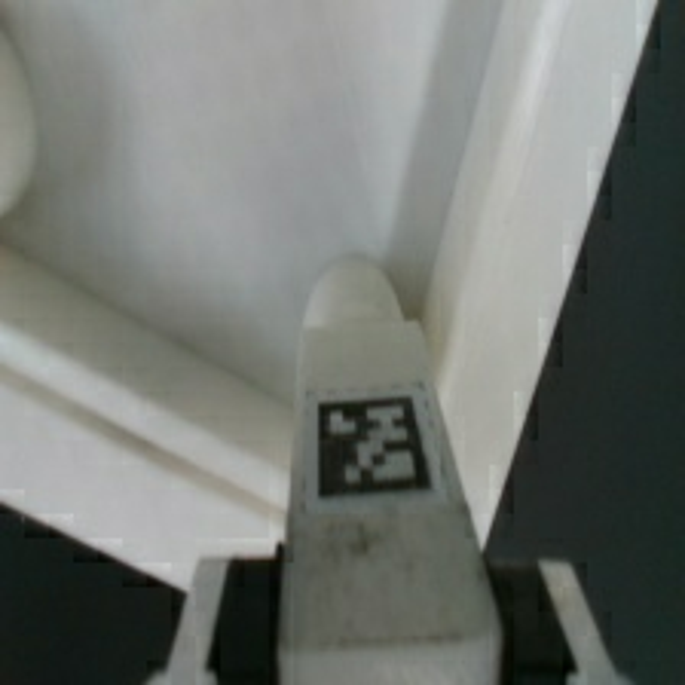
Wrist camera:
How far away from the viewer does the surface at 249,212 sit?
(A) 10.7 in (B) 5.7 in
(B)
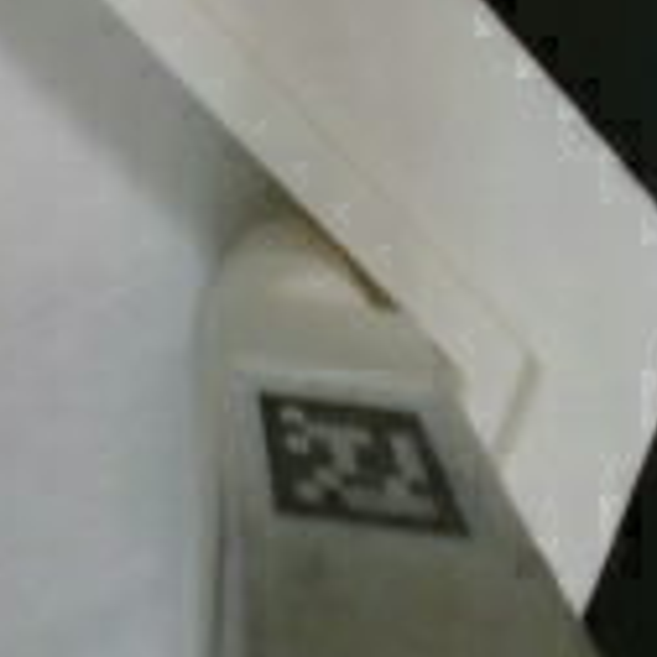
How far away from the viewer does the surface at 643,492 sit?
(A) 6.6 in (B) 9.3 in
(A)
